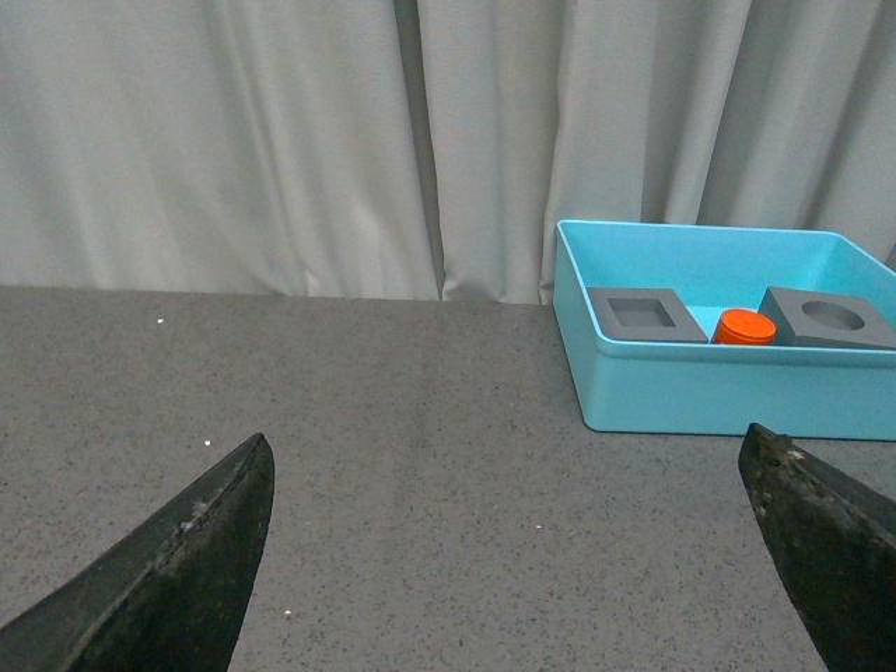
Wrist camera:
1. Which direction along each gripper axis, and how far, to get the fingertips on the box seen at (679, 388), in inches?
It's 7 in to the right, 7 in down and 12 in forward.
